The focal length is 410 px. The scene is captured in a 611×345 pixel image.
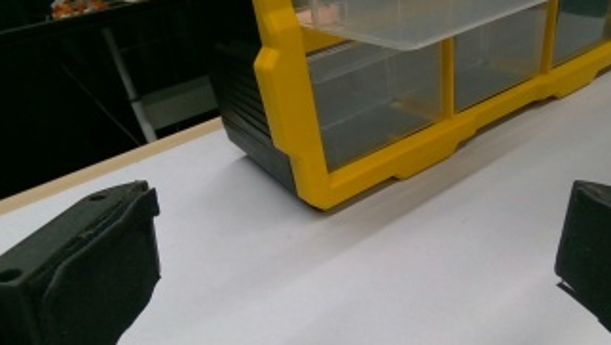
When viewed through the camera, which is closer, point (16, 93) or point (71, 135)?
point (16, 93)

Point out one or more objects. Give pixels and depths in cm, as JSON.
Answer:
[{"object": "cabinet", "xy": [372, 127], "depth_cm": 29.3}]

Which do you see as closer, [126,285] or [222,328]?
[126,285]

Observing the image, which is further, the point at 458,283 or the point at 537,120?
the point at 537,120

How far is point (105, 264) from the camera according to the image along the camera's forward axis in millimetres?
74

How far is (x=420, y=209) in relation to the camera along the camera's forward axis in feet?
0.890

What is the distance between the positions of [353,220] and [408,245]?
4.4cm

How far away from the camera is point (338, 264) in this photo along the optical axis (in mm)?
240

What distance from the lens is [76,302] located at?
0.068 metres

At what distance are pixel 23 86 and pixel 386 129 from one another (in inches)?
65.22

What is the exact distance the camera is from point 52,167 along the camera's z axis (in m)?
1.669

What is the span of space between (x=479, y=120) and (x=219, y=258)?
227 mm

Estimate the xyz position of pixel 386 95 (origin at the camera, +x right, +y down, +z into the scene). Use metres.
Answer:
(0.057, -0.054, 0.290)

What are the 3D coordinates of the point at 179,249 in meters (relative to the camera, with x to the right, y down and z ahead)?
(-0.085, 0.052, 0.282)

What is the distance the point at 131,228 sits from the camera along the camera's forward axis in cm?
8.3

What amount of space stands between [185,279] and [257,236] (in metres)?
0.054

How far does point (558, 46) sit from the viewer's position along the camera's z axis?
0.367 m

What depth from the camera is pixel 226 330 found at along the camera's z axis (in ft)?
0.699
